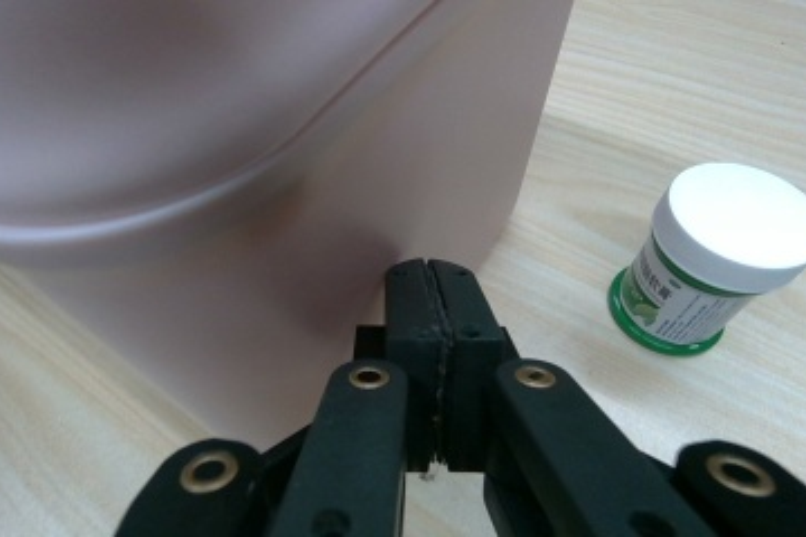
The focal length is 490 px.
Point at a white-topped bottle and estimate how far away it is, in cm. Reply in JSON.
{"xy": [739, 231], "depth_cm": 13.2}
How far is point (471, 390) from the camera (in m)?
0.08
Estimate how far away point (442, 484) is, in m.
0.15
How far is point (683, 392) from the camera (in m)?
0.16
